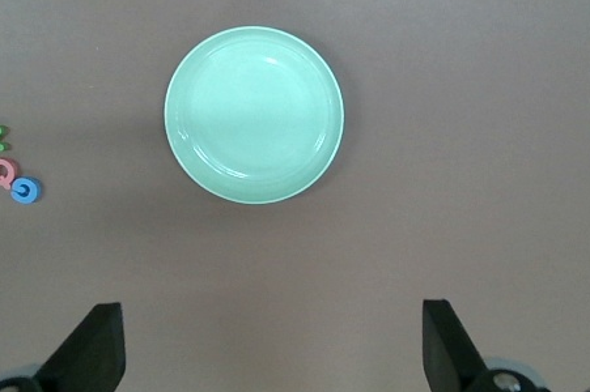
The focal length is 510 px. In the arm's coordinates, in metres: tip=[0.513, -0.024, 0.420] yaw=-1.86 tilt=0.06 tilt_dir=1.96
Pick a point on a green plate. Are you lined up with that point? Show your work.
Green plate: pixel (254, 114)
Where the gripper would land: (309, 123)
Gap right in the picture ≈ -0.063 m
Gap up in the picture ≈ 0.011 m
Picture right, in the arm's axes = (cos(yaw), sin(yaw)) = (cos(-1.86), sin(-1.86)) = (-0.285, -0.958)
Picture up, in the arm's axes = (-sin(yaw), cos(yaw)) = (0.958, -0.285)
Move = gap right × picture right + gap up × picture up = -0.063 × (-0.285, -0.958) + 0.011 × (0.958, -0.285) = (0.028, 0.057) m
New position = tip + move = (0.513, -0.024) + (0.028, 0.057) = (0.541, 0.033) m
Distance to move = √(0.028² + 0.057²) = 0.064 m
Lined up (within 0.02 m)? 0.064 ≥ 0.02, so no
